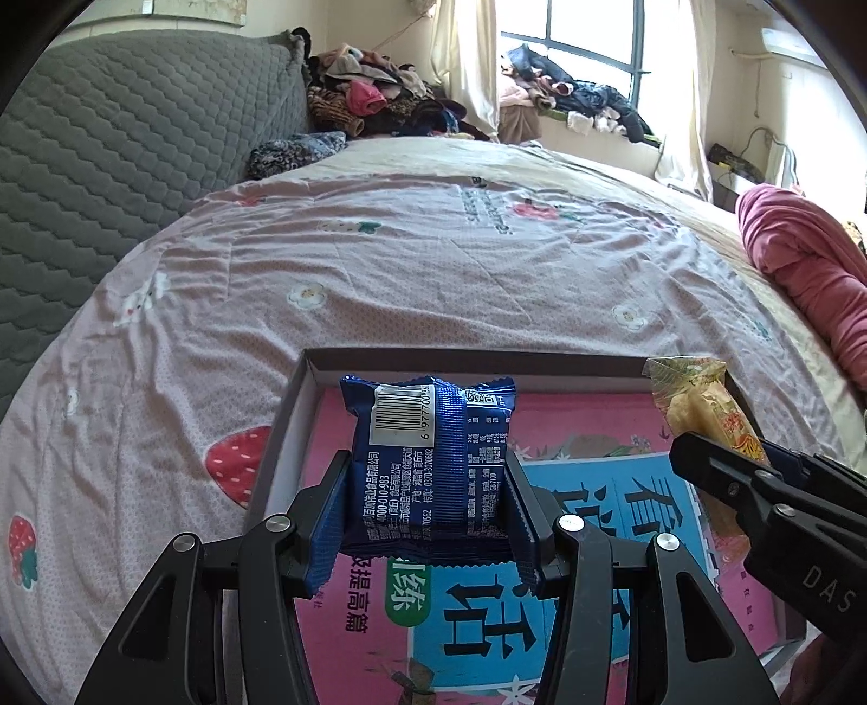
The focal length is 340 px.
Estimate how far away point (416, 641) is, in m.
0.109
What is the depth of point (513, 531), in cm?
8.8
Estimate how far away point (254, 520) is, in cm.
12.1
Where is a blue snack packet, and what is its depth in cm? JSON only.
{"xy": [428, 444], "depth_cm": 10.8}
